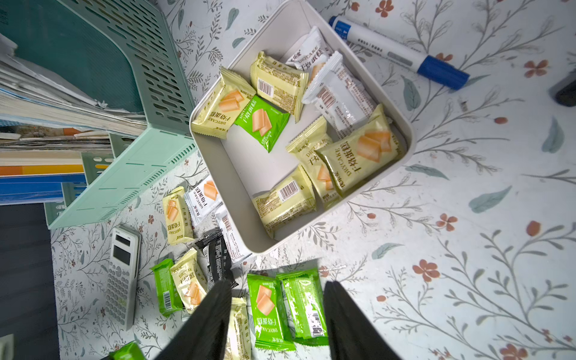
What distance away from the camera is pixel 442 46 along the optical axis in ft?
0.622

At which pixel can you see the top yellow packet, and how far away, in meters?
(358, 154), 0.185 meters

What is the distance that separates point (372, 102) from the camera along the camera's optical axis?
0.640ft

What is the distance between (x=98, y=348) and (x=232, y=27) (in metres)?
0.666

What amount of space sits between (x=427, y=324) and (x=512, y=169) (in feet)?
0.486

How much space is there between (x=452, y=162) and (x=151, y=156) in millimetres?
361

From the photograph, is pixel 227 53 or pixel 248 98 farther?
pixel 227 53

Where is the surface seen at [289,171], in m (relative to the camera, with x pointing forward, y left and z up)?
(0.252, -0.012, 0.006)

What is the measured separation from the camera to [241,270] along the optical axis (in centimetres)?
28.6

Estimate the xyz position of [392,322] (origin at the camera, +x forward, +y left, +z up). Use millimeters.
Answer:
(202, -114, -137)

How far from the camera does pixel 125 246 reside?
15.26 inches

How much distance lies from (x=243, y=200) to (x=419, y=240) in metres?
0.195

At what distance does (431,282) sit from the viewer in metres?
0.189

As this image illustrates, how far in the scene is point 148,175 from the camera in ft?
1.110

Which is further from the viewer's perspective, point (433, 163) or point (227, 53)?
point (227, 53)

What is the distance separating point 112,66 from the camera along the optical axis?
0.240m

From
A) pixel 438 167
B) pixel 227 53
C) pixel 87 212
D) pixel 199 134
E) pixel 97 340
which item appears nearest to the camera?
pixel 438 167

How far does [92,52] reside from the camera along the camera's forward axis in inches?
8.84

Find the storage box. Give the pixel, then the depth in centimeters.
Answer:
[258, 161], 27.2 centimeters
